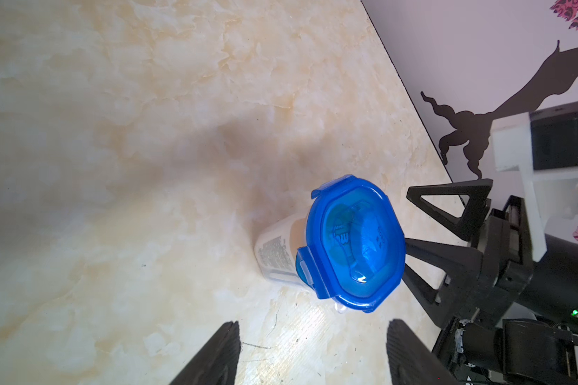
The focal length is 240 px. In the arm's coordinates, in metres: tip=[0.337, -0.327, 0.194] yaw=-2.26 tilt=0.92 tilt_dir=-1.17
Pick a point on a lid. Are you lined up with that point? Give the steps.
Lid: at (354, 242)
Where the gripper would land if lowered vertically: (219, 305)
Offset right in the image ~ 0.056 m
Offset up in the image ~ 0.045 m
Image right, in the arm's axes = (cos(yaw), sin(yaw)) = (cos(-2.26), sin(-2.26)) = (-0.636, -0.772)
Image up, in the arm's axes = (-sin(yaw), cos(yaw)) = (0.772, -0.636)
Move = offset right * image right + offset up * image up = 0.056 * (-0.636, -0.772) + 0.045 * (0.772, -0.636) = (-0.001, -0.072) m
Goal = tip + move = (0.337, -0.327) + (-0.001, -0.072) = (0.336, -0.399) m
Length of the move = sqrt((-0.001)**2 + (-0.072)**2) = 0.072 m
Lined up (within 0.02 m)? 0.072 >= 0.02, so no
